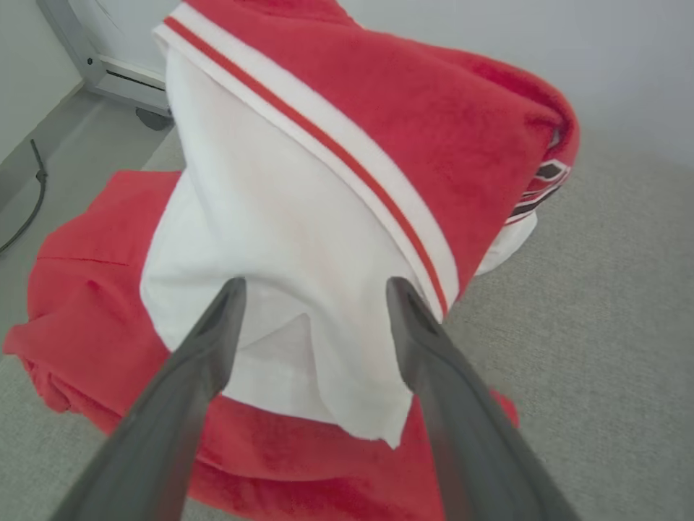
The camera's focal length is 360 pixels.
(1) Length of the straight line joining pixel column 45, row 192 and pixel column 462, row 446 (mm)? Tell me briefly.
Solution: Roughly 844mm in a straight line.
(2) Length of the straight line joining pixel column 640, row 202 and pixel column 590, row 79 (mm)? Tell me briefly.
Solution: Roughly 233mm in a straight line.
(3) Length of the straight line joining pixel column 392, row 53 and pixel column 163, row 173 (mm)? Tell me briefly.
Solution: Roughly 122mm in a straight line.
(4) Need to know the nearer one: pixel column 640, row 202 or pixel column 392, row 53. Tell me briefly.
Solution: pixel column 392, row 53
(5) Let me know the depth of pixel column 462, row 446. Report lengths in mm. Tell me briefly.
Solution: That's 65mm.
